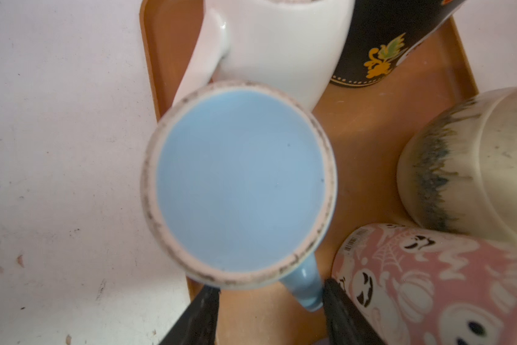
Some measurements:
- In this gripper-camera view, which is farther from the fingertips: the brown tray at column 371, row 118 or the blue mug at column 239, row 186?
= brown tray
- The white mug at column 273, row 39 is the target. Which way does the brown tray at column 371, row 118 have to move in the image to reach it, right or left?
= left
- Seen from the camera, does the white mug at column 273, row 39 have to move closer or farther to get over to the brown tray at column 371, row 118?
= farther
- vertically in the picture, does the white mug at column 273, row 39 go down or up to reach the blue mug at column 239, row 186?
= down
